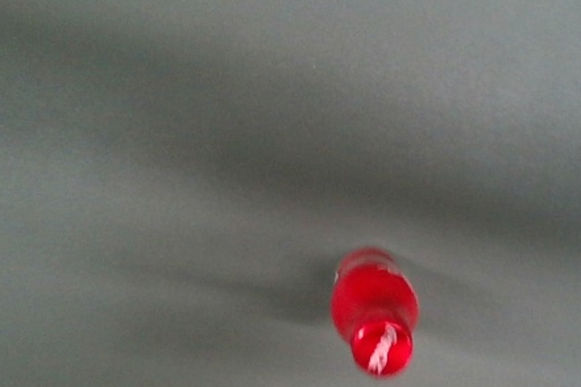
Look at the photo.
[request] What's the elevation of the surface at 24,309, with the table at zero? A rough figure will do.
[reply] 0 cm.
